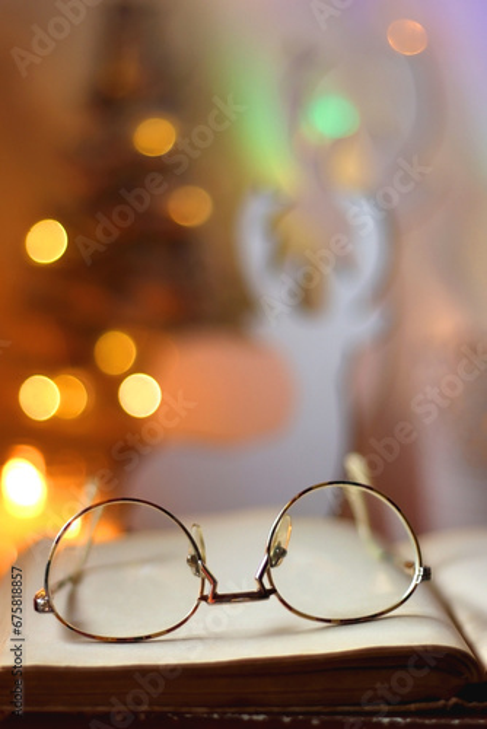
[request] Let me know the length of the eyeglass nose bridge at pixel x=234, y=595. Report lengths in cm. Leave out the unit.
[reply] 2.6
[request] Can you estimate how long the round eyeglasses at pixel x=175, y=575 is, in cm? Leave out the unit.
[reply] 12.7
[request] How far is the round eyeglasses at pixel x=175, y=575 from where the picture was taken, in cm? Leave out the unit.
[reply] 42.1
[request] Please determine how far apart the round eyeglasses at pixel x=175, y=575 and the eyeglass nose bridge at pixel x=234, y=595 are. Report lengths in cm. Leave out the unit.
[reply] 3.0
